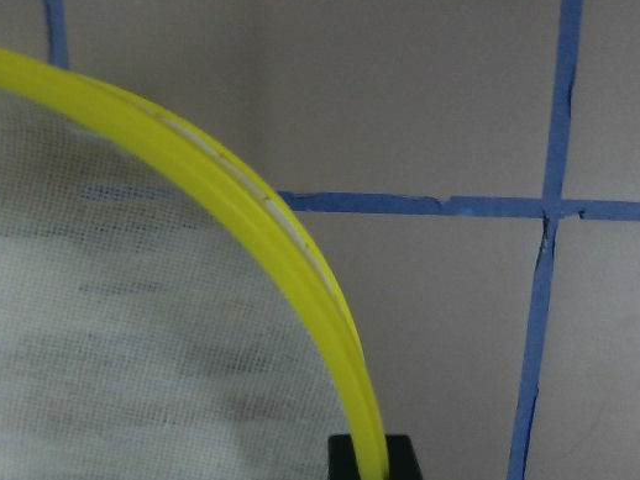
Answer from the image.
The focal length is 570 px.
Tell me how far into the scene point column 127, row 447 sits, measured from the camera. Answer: Approx. 17.3cm
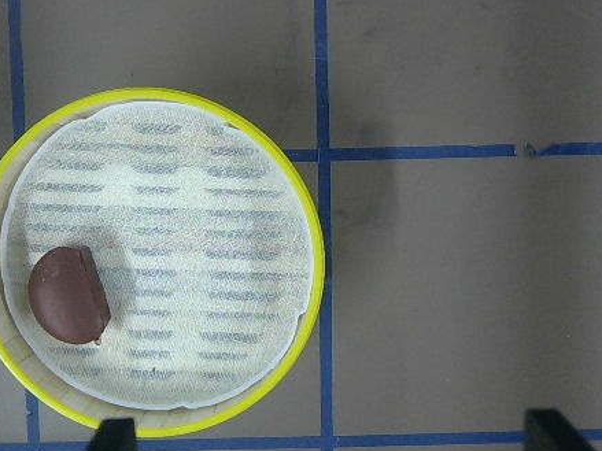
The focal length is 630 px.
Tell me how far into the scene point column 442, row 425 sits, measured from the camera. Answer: Approx. 54.1cm
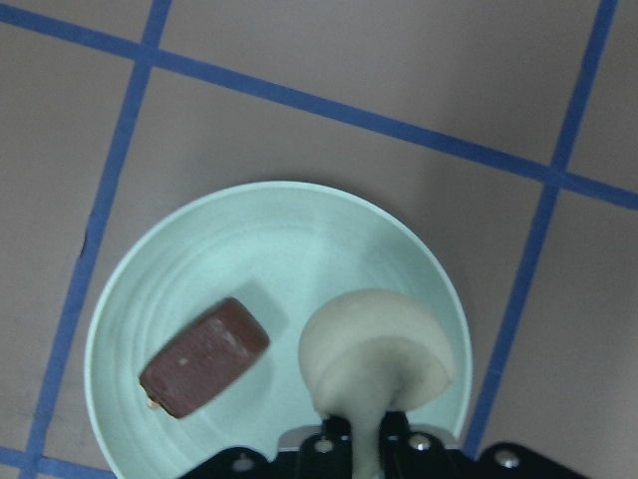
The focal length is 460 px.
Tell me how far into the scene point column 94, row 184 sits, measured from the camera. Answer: Approx. 25.7cm
